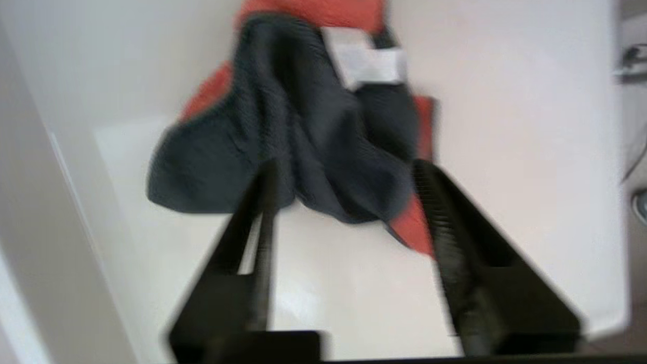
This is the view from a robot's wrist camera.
> If you stretched a string from pixel (141, 347) straight to pixel (449, 14), how long would it be, in centimeters? No need to be exact. Number only.
32
> dist pixel (380, 64) to pixel (233, 109), in centimeters? No need to be exact. Number only.
9
> Estimate the real-world distance between pixel (389, 234) and pixel (314, 50). (in centimeters) No need to be exact. Number only.
14
> Between pixel (141, 347) and pixel (233, 109), which is nearer the lens?
pixel (233, 109)
> Would you say pixel (389, 234) sits under 50 centimeters away from the camera?
yes
> 10 centimeters — is pixel (362, 84) closer than that to the camera?
no
> Need the camera-distance difference: pixel (449, 14) minus pixel (314, 50). (in centimeters) No need to be exact. Number only.
4
> What's the z-distance of pixel (380, 64) from the camera, in centimeters? No need to be exact. Number only.
21
